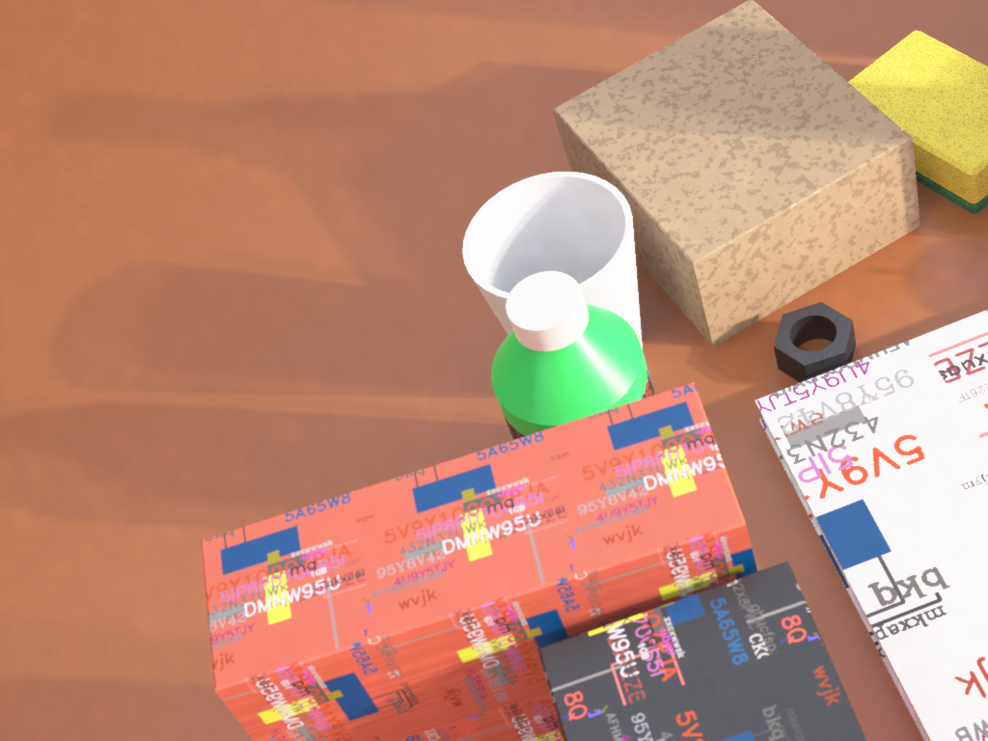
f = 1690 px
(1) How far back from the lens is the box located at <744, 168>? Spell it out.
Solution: thirty inches
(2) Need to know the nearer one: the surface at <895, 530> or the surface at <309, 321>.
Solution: the surface at <895, 530>
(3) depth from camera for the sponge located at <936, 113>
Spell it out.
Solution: thirty-two inches
